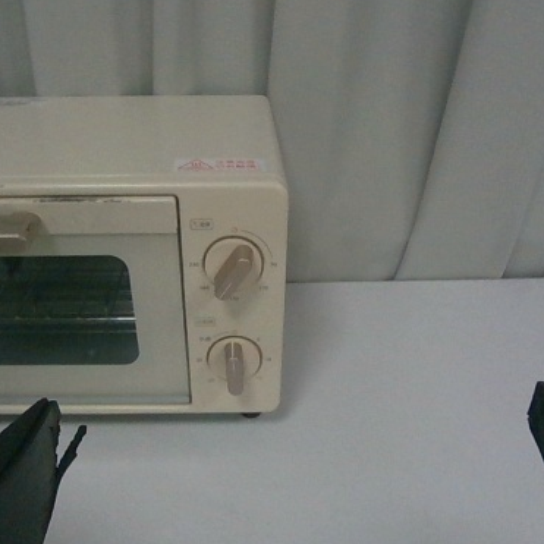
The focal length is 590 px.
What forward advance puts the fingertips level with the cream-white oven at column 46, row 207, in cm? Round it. 24 centimetres.
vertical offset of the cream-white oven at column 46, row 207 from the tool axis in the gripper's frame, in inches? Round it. Down by 3 inches.
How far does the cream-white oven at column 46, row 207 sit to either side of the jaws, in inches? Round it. Left by 4 inches.
